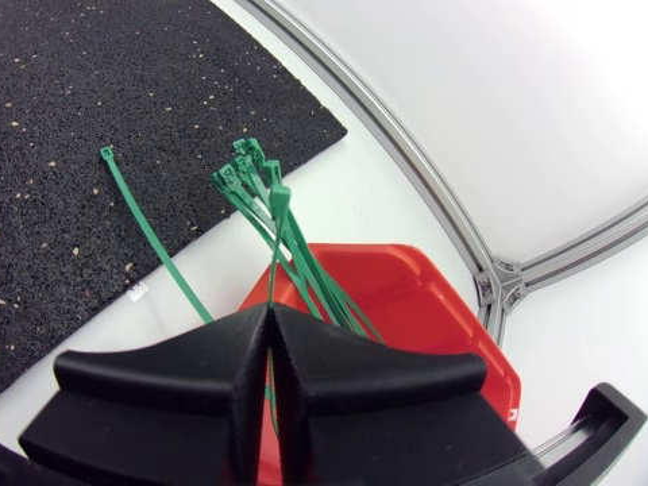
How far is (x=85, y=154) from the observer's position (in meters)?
0.168

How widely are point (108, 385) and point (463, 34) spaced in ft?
1.623

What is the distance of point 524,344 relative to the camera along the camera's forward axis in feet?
1.231

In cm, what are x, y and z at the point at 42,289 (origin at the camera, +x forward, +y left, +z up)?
(12.5, 16.7, -3.2)

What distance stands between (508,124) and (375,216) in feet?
0.849

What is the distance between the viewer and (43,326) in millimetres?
119

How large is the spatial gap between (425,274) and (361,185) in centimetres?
22.2

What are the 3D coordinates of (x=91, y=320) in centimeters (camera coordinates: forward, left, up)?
(15.0, 14.5, -5.3)

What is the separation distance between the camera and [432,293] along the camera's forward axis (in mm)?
177

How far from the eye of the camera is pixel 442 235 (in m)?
0.469

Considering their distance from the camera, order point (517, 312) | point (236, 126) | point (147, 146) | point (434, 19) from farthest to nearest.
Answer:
1. point (517, 312)
2. point (434, 19)
3. point (236, 126)
4. point (147, 146)

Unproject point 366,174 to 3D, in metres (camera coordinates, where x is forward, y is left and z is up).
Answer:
(0.393, -0.057, 0.088)

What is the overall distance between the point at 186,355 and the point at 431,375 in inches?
1.61

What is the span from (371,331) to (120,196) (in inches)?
8.07

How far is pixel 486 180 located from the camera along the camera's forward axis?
0.442m

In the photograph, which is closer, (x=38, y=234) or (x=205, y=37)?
(x=38, y=234)

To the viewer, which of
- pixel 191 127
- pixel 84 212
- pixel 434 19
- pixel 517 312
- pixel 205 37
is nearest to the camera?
pixel 84 212

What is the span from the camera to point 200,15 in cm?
30.7

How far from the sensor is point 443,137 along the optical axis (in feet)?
1.452

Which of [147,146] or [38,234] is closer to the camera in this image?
[38,234]

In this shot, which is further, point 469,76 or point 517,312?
point 517,312

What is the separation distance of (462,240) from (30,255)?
54.9 centimetres

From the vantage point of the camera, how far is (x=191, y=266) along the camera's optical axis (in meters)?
0.208
